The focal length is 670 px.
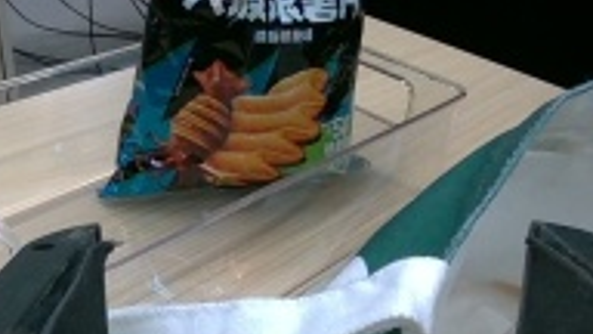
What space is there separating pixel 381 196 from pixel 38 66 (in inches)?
69.22

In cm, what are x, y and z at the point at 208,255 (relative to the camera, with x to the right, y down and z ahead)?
(-4.8, 4.8, 36.0)

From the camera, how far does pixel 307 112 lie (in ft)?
1.210

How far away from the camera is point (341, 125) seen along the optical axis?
0.390 m

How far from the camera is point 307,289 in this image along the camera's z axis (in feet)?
1.138

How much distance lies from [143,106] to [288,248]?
11.0 cm

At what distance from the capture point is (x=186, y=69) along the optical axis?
341 mm

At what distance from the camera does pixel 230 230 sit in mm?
380

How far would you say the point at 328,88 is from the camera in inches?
14.60

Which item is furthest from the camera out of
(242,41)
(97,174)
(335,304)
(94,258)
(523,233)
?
(97,174)

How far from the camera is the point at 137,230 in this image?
1.217ft

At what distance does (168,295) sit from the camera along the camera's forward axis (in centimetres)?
33.0

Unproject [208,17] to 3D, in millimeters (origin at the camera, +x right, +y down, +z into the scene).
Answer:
(-43, -72, 329)

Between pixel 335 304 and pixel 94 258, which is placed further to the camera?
pixel 335 304

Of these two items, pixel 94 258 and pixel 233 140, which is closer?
pixel 94 258

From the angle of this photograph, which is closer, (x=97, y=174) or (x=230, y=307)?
(x=230, y=307)

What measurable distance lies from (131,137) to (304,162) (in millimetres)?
97

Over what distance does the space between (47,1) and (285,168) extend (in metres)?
1.940

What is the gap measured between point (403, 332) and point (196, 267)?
0.715 ft

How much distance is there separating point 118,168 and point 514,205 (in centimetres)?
21.3

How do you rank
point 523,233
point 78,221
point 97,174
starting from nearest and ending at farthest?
point 523,233
point 78,221
point 97,174

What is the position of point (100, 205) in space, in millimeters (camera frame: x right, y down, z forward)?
(-115, 23, 387)

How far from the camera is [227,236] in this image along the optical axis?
0.376 metres
